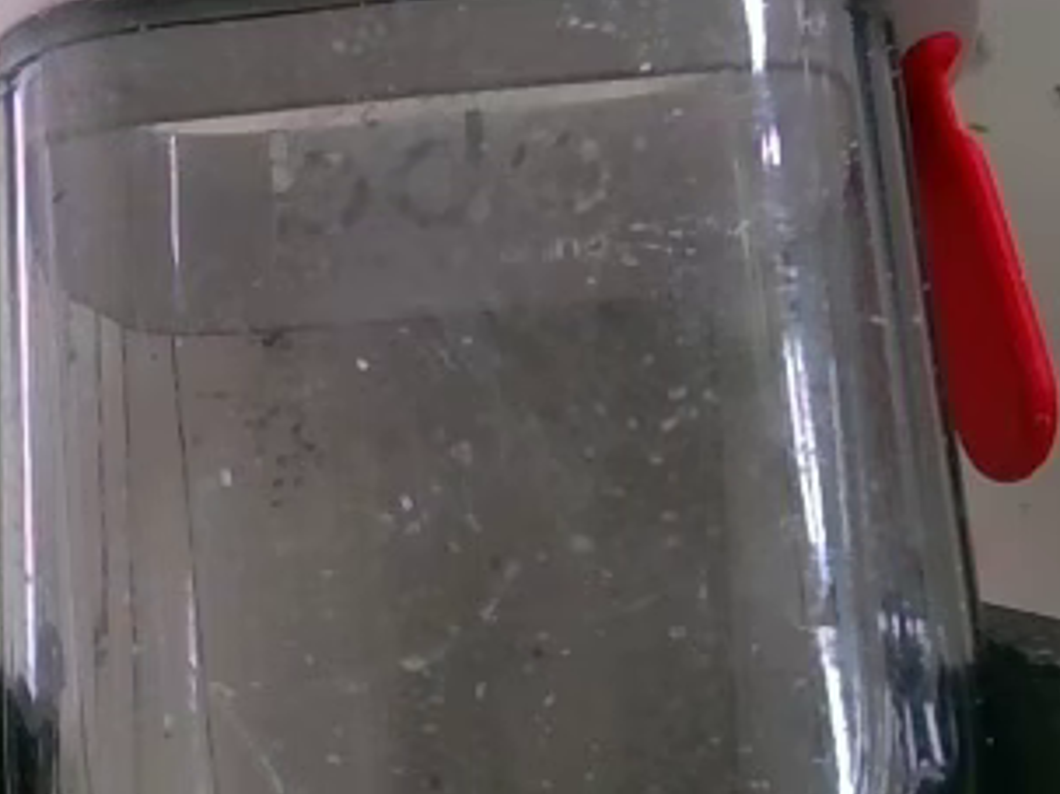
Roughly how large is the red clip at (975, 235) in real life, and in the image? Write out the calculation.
True span ≈ 3.2 cm
Endpoints: (940, 35), (1017, 476)
Span in the image = √((1017 − 940)² + (476 − 35)²) = 448 px
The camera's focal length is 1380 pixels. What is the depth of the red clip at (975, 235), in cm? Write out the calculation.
Distance from the camera = focal length × true span ÷ span in the image = 1380 × 3.2 ÷ 448 = 9.9 cm
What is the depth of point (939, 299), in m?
0.095
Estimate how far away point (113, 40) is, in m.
0.092
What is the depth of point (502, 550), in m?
0.086
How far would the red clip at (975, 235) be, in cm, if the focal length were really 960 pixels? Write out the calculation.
Distance from the camera = focal length × true span ÷ span in the image = 960 × 3.2 ÷ 448 = 6.9 cm
